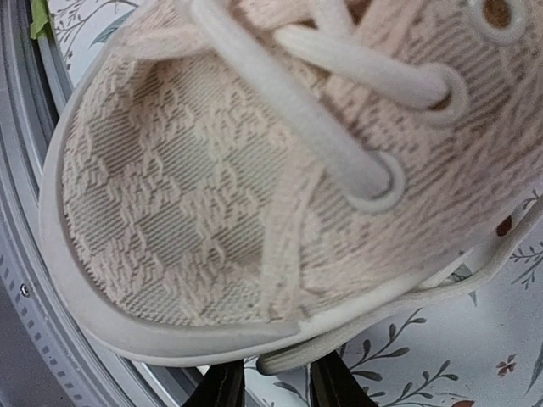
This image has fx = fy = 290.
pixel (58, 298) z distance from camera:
13.6 cm
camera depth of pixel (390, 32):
3.2 cm
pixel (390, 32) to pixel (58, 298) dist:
19.8 cm
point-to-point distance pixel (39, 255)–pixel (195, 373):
11.9 cm
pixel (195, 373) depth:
13.6 cm
